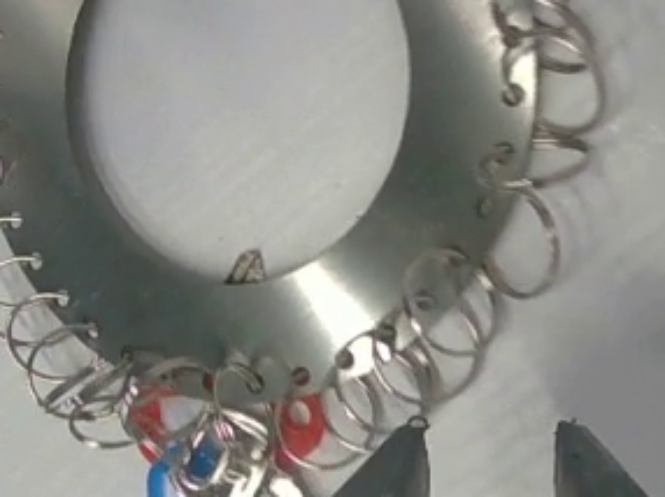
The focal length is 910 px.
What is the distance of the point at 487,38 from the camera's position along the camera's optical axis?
0.607 ft

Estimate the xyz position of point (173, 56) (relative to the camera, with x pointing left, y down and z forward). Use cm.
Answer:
(3.5, -4.3, 22.0)

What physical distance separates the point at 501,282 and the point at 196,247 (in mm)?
73

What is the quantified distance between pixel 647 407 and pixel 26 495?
159 mm

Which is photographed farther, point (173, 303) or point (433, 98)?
point (173, 303)

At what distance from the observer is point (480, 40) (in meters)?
0.19

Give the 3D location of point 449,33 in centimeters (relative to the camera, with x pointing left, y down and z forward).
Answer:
(-2.4, -4.4, 18.9)

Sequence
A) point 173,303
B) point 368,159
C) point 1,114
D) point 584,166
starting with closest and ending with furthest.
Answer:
1. point 584,166
2. point 368,159
3. point 173,303
4. point 1,114

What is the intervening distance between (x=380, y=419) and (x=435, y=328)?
2.4 cm

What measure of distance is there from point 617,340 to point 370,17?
8.5cm

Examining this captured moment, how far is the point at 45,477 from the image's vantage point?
0.24 meters

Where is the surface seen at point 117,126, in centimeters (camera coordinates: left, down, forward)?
(4.9, -2.8, 22.7)

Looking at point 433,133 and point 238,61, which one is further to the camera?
point 238,61

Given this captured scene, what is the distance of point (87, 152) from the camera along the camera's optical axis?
0.23m

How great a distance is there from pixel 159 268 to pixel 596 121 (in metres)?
0.11

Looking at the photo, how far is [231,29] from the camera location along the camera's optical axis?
21.3cm

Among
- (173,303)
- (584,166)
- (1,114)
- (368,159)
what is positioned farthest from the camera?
(1,114)

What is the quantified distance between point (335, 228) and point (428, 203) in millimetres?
23

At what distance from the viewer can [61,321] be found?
23.5 cm

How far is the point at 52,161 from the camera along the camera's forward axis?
232 millimetres

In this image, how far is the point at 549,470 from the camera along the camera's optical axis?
17.8 centimetres

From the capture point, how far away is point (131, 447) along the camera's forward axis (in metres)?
0.23

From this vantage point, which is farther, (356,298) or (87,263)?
(87,263)
